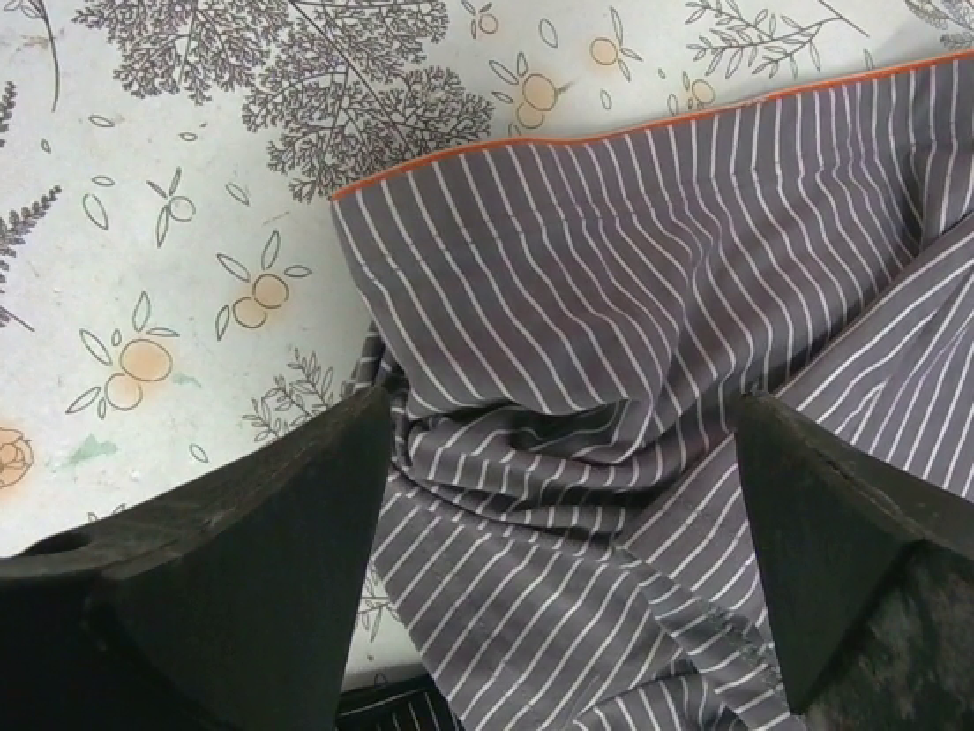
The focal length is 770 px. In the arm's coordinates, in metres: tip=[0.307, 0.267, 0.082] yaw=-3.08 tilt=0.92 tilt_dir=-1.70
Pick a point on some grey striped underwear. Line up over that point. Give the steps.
Grey striped underwear: at (819, 244)
Going straight down, the gripper lands at: (522, 388)
Gap right in the picture ≈ 0.094 m
Gap up in the picture ≈ 0.039 m
Picture right, in the arm's axes = (cos(yaw), sin(yaw)) = (cos(-3.08), sin(-3.08)) = (-0.998, -0.062)
Picture up, in the arm's axes = (-sin(yaw), cos(yaw)) = (0.062, -0.998)
Move = gap right × picture right + gap up × picture up = 0.094 × (-0.998, -0.062) + 0.039 × (0.062, -0.998) = (-0.091, -0.045) m
New position = tip + move = (0.307, 0.267) + (-0.091, -0.045) = (0.216, 0.222) m
Length of the move = √((-0.091)² + (-0.045)²) = 0.102 m
Lined up before moving (within 0.02 m)? 0.102 ≥ 0.02, so no
